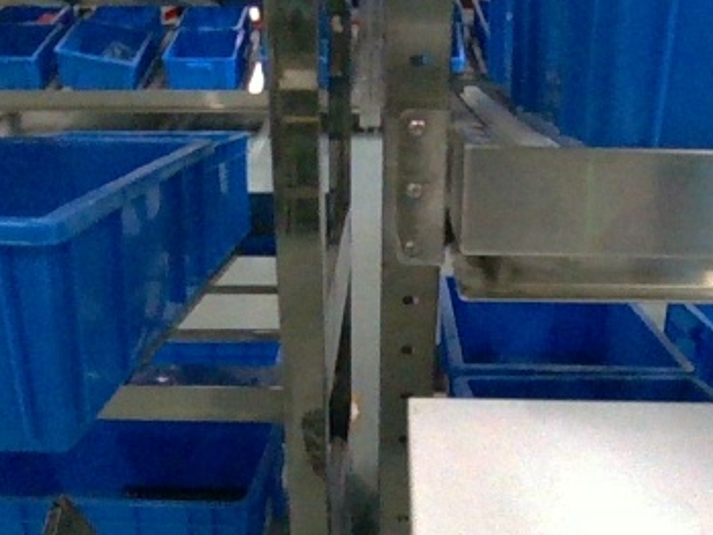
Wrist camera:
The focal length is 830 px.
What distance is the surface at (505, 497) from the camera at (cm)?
50.2 centimeters
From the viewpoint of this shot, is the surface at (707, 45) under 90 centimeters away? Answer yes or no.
yes
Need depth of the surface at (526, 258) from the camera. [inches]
22.9 inches
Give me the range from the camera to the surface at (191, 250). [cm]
95.4 centimeters
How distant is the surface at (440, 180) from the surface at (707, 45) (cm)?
22.2 centimeters
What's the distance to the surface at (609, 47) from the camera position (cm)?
54.0 centimeters
